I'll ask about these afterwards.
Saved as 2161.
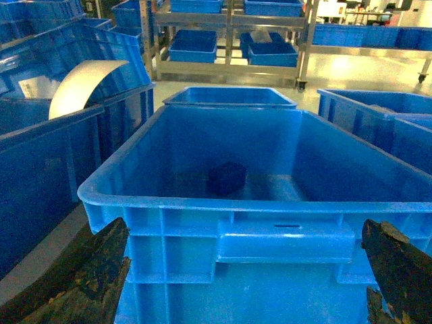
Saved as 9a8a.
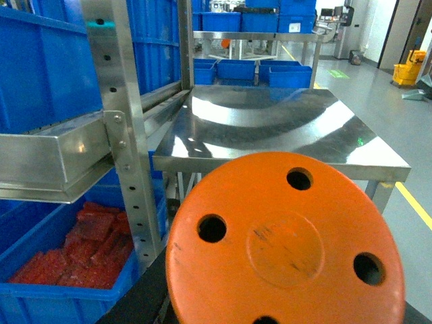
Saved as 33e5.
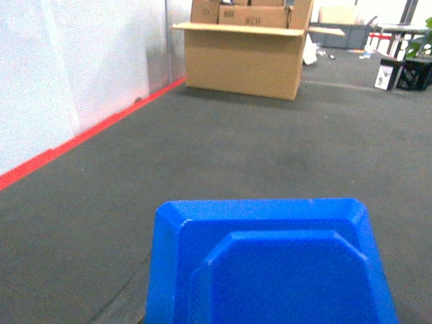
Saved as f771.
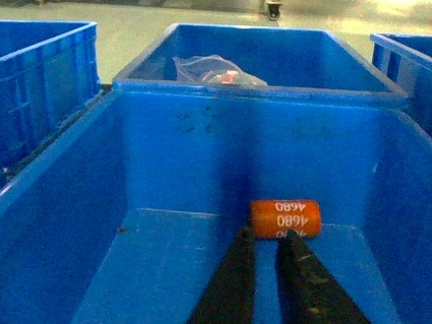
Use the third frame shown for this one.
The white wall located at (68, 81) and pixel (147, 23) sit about 430 mm from each other.
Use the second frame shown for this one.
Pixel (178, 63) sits 1115 mm from the camera.
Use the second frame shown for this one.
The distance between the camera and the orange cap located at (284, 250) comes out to 72 mm.
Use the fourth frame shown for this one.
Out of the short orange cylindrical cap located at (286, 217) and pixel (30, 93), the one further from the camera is pixel (30, 93).
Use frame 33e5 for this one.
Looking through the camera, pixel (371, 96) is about 1162 mm away.
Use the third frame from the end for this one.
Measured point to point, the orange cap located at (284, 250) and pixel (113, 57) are 425 mm apart.
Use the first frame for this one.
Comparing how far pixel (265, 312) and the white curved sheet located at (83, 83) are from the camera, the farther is the white curved sheet located at (83, 83).
